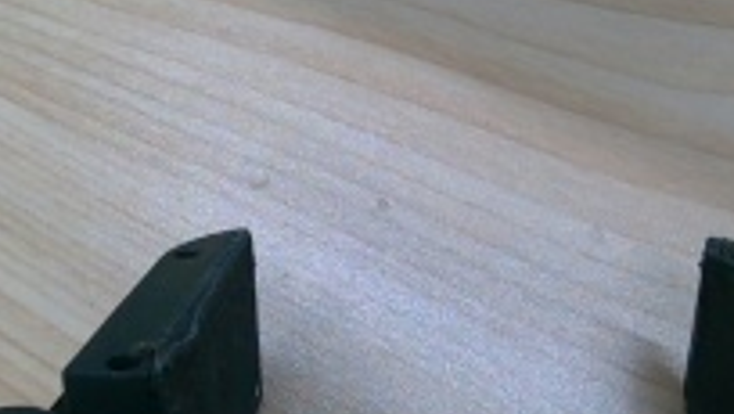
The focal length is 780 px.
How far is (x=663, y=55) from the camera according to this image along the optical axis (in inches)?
5.39

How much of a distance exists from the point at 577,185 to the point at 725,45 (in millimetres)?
43

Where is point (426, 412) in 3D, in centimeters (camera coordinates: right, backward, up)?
(0.8, -10.3, -2.8)

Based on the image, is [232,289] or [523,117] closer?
[232,289]

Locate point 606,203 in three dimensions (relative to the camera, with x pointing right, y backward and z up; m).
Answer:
(0.037, -0.120, 0.000)

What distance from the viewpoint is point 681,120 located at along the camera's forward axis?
12.9 cm

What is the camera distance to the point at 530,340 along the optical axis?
108 millimetres

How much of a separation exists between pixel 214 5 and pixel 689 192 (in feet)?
0.292

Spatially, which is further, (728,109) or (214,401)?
(728,109)

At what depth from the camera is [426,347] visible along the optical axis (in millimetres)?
108

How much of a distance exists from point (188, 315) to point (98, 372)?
0.011m

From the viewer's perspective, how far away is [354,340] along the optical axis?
10.9 cm

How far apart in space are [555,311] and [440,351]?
18 mm

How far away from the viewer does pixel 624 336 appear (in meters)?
0.108

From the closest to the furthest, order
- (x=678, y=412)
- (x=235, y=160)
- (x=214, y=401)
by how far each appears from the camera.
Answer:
(x=214, y=401) → (x=678, y=412) → (x=235, y=160)

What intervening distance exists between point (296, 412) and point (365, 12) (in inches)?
2.96

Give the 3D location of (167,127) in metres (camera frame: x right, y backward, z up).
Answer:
(-0.032, -0.131, 0.013)

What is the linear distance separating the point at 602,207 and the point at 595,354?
0.025 m

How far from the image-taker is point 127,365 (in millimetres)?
67

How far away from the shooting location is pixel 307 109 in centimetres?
13.2

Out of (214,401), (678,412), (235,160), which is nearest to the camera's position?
(214,401)

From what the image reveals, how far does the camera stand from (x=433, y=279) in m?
0.114

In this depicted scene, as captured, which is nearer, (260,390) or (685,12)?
(260,390)
